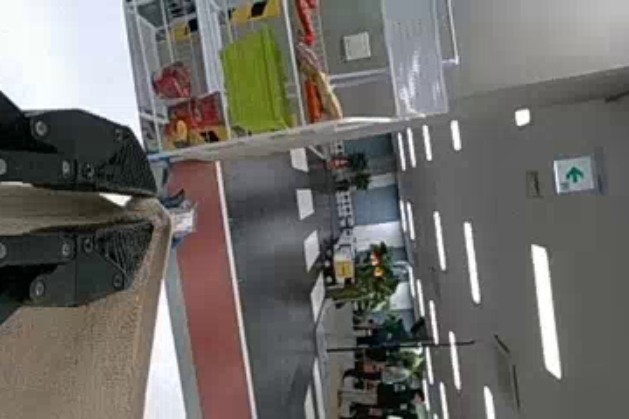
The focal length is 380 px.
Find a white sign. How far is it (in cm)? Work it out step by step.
Pixel: (573, 170)
Edge pixels: (572, 159), (577, 190)
Apparent span = √((577 − 572)² + (190 − 159)²) = 31 px
True span ≈ 21.5 cm
Depth = focal length × true span ÷ apparent span = 380 × 21.5 ÷ 31 = 263.5 cm
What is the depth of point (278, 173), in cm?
531.3
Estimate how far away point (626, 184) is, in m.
2.33
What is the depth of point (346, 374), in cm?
790.6
